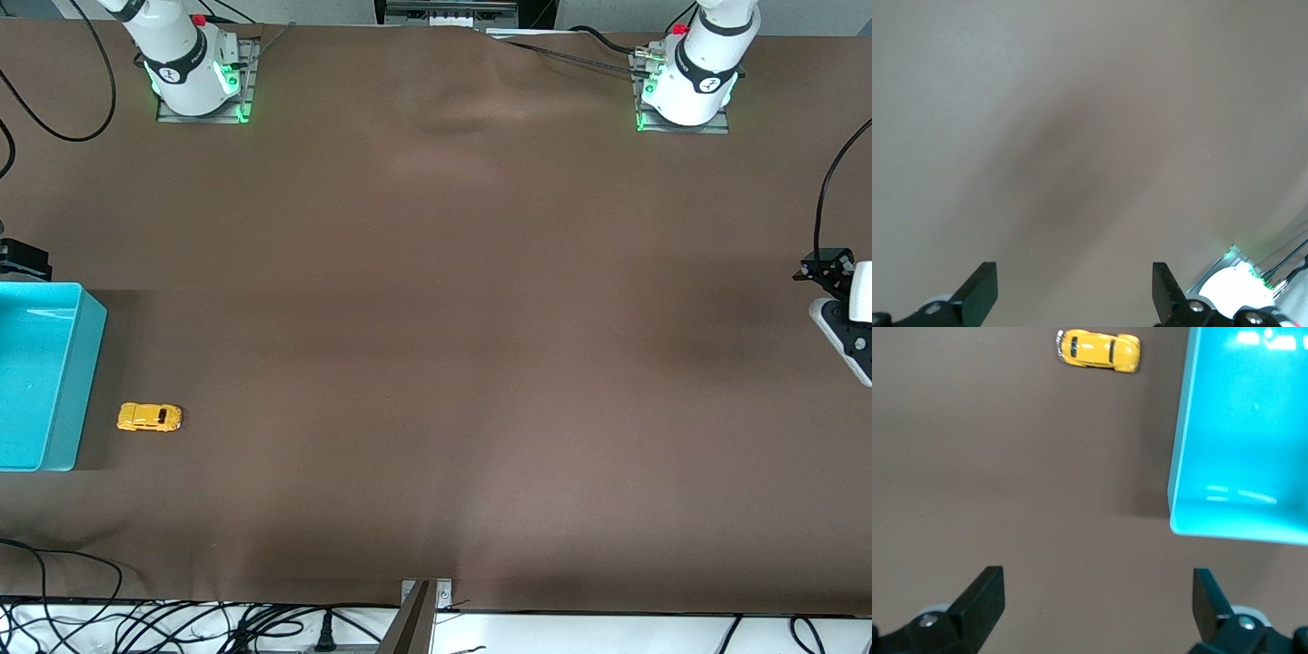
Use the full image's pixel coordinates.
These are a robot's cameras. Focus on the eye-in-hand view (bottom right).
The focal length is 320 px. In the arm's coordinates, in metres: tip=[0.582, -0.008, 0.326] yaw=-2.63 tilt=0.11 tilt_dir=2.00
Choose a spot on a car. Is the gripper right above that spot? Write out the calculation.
Car: pixel (1100, 350)
Spot straight below the gripper: (1114, 448)
Error right in the picture ≈ -0.016 m
Error up in the picture ≈ 0.136 m
Picture right, in the arm's axes = (cos(yaw), sin(yaw)) = (cos(-2.63), sin(-2.63)) = (-0.872, -0.490)
Picture up, in the arm's axes = (-sin(yaw), cos(yaw)) = (0.490, -0.872)
Move = error right * picture right + error up * picture up = -0.016 * (-0.872, -0.490) + 0.136 * (0.490, -0.872) = (0.081, -0.111) m
Target = tip + move = (0.582, -0.008) + (0.081, -0.111) = (0.663, -0.119) m
Length of the move = sqrt(0.081^2 + (-0.111)^2) = 0.137 m
Lined up (within 0.02 m)? 0.137 >= 0.02, so no
